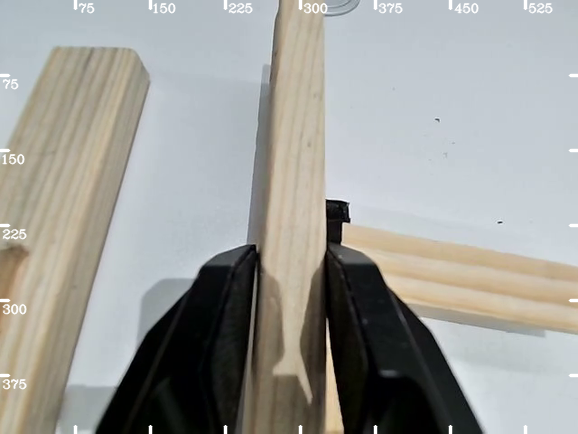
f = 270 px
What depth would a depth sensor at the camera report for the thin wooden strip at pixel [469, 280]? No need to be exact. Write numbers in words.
Twelve centimetres
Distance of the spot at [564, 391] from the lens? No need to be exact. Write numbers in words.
Thirteen centimetres
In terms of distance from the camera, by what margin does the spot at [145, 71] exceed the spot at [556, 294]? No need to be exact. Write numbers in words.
Two centimetres
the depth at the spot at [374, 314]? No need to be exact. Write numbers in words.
Six centimetres
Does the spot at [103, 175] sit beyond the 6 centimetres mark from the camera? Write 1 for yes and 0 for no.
1
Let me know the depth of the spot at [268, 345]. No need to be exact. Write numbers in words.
Eight centimetres
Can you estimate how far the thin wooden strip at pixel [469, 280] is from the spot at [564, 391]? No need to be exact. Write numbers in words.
Eight centimetres
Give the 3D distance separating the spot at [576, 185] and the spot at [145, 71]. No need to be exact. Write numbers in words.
Twenty-six centimetres
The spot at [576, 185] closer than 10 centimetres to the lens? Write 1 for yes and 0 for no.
0
